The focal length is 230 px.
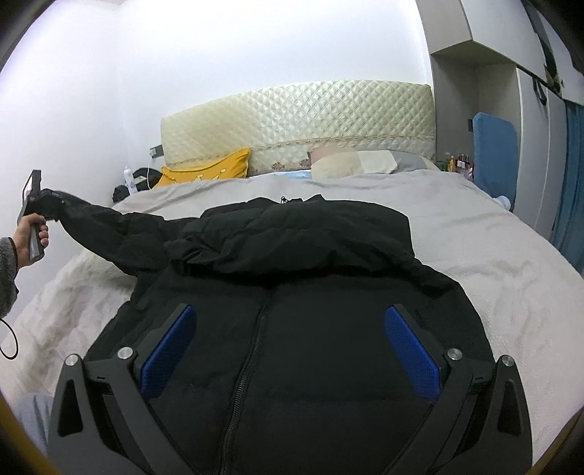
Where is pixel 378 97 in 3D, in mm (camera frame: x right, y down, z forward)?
(497, -802, 996)

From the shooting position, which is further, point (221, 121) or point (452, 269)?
point (221, 121)

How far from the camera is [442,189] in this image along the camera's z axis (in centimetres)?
68.0

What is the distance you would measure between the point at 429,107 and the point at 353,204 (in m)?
1.183

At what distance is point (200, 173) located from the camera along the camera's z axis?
1.175 meters

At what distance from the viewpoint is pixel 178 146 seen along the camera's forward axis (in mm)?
1260

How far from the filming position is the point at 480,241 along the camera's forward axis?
40.2cm

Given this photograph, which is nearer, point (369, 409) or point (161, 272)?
point (369, 409)

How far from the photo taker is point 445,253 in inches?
15.48

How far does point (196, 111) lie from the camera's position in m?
1.159

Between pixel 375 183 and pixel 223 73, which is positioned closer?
pixel 375 183

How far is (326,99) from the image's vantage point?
1059 millimetres

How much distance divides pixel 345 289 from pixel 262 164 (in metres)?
1.122

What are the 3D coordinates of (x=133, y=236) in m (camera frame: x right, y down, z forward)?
(-0.352, -0.010, 0.420)

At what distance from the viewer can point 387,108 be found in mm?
1017

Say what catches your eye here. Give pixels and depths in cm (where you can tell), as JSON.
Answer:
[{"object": "sleeve", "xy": [120, 234], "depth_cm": 40.0}, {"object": "bed", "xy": [493, 256]}, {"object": "pale pillow", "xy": [354, 163], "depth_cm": 95.6}, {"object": "blue panel", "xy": [495, 154]}, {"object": "yellow pillow", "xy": [208, 172], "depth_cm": 115.6}, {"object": "black puffer jacket", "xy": [310, 292], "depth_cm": 30.9}]

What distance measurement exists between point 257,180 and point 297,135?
47.9cm

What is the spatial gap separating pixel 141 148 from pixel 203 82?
2.398 feet
